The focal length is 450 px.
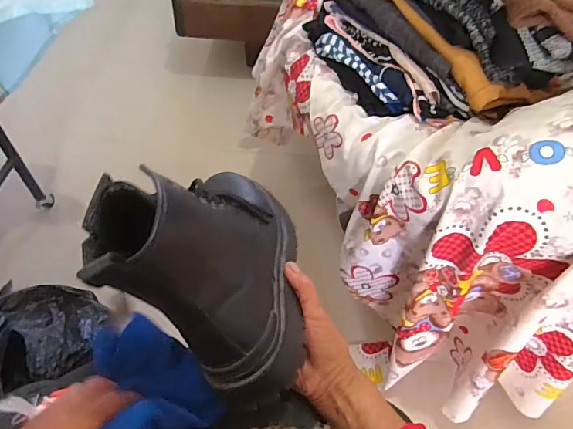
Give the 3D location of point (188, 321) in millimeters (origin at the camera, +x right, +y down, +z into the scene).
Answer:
(-71, 77, 320)

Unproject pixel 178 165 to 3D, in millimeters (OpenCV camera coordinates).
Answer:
(-348, -157, 1428)

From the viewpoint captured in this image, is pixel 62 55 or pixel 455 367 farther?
pixel 62 55

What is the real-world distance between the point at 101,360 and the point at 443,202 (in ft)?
1.466

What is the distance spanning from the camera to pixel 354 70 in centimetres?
72.7

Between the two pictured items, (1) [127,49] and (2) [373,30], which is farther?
(1) [127,49]

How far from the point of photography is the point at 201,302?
321 mm

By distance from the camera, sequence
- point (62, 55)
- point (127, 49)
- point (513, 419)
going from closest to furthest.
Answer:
point (513, 419)
point (62, 55)
point (127, 49)

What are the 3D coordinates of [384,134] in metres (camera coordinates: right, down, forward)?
(0.150, -0.122, 0.677)

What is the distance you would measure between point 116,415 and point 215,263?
0.437ft

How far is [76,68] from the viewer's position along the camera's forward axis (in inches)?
52.26

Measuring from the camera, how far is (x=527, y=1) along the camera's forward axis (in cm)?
53.5

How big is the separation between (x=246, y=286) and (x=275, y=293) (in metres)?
0.040

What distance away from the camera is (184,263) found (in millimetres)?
314

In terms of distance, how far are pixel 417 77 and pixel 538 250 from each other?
0.301m

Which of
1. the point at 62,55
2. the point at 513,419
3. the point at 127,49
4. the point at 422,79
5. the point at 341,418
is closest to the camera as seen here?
the point at 341,418

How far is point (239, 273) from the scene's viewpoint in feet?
1.206

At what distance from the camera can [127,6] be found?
1.798 meters

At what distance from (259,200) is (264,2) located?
82.0 centimetres

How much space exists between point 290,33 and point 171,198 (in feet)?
1.970

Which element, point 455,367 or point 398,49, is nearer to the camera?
point 398,49

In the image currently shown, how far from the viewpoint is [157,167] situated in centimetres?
136.6

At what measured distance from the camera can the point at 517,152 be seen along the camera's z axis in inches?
21.11
